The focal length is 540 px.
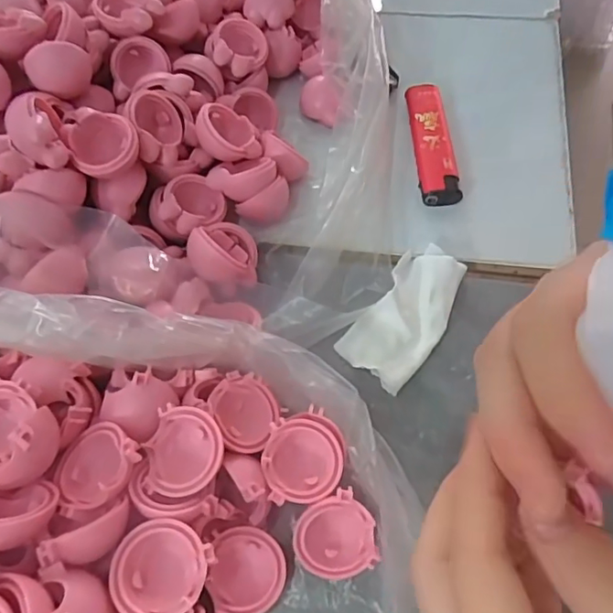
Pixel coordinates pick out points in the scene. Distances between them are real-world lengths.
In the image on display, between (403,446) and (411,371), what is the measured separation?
0.032 m

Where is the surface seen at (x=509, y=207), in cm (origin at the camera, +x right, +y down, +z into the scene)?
(10.3, -5.1, 27.6)

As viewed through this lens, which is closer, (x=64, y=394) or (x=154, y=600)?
(x=154, y=600)

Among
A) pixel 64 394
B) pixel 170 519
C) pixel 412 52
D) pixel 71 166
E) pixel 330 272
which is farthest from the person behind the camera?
pixel 412 52

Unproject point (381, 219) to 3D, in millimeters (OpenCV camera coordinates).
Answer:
(37, -43, 266)

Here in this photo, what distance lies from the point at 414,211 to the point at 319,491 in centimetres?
14.7

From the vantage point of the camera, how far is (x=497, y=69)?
322 mm

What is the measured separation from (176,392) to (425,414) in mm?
103

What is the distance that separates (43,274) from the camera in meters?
0.212

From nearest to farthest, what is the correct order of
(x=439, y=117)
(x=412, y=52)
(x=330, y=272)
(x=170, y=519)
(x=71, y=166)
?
(x=170, y=519) < (x=71, y=166) < (x=330, y=272) < (x=439, y=117) < (x=412, y=52)

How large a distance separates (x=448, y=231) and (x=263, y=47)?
0.470 feet

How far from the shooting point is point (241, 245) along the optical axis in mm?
254

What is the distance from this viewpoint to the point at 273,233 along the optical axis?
0.895 feet

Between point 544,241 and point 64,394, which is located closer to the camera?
point 64,394

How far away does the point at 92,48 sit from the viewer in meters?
0.267

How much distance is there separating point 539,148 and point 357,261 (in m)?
0.121

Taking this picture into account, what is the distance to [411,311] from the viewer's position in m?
0.245

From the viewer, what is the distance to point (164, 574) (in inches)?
6.93

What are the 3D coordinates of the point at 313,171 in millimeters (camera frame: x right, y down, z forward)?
(4, -73, 291)

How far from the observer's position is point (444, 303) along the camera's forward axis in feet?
0.789

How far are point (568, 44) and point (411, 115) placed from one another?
1.415 meters

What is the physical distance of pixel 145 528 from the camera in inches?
6.91

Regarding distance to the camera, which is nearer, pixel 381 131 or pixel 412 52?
pixel 381 131
